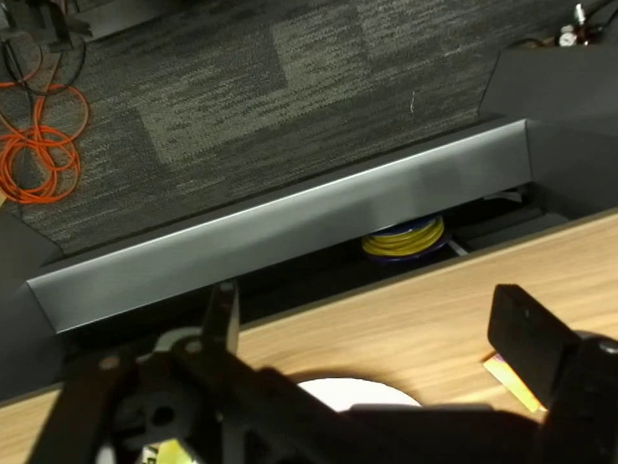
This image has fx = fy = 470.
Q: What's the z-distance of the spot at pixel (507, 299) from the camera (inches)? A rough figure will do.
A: Estimated at 6 in.
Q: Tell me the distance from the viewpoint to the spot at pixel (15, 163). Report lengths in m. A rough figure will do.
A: Looks like 1.28 m.
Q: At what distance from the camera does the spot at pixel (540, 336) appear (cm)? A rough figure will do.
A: Maybe 13 cm.
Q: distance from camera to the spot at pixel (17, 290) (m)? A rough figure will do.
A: Approximately 1.14 m.
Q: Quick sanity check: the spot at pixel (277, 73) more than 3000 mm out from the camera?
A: nope
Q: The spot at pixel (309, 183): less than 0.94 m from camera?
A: nope
